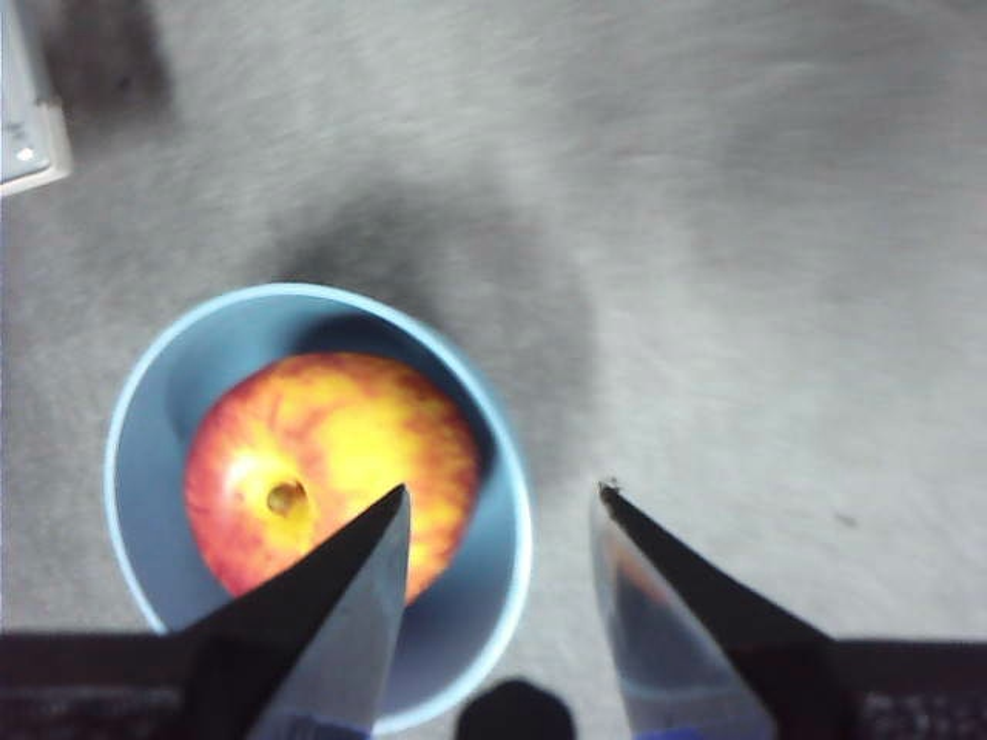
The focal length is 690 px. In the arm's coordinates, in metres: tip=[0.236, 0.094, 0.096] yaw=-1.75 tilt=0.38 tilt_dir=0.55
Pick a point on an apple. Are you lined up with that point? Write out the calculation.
Apple: pixel (323, 463)
Going straight down, the gripper lands at: (575, 425)
Offset right in the picture ≈ -0.053 m
Offset up in the picture ≈ -0.003 m
Picture right, in the arm's axes = (cos(yaw), sin(yaw)) = (cos(-1.75), sin(-1.75)) = (-0.178, -0.984)
Picture up, in the arm's axes = (-sin(yaw), cos(yaw)) = (0.984, -0.178)
Move = offset right * picture right + offset up * picture up = -0.053 * (-0.178, -0.984) + (-0.003) * (0.984, -0.178) = (0.006, 0.053) m
Target = tip + move = (0.236, 0.094) + (0.006, 0.053) = (0.242, 0.147) m
Length of the move = sqrt(0.006^2 + 0.053^2) = 0.053 m
Lined up (within 0.02 m)? 0.053 >= 0.02, so no
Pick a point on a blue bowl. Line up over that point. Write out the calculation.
Blue bowl: pixel (154, 386)
Going straight down, the gripper lands at: (575, 425)
Offset right in the picture ≈ -0.108 m
Offset up in the picture ≈ 0.014 m
Picture right, in the arm's axes = (cos(yaw), sin(yaw)) = (cos(-1.75), sin(-1.75)) = (-0.178, -0.984)
Picture up, in the arm's axes = (-sin(yaw), cos(yaw)) = (0.984, -0.178)
Move = offset right * picture right + offset up * picture up = -0.108 * (-0.178, -0.984) + 0.014 * (0.984, -0.178) = (0.033, 0.104) m
Target = tip + move = (0.236, 0.094) + (0.033, 0.104) = (0.269, 0.198) m
Length of the move = sqrt(0.033^2 + 0.104^2) = 0.109 m
Lined up before moving (within 0.02 m)? 0.109 >= 0.02, so no
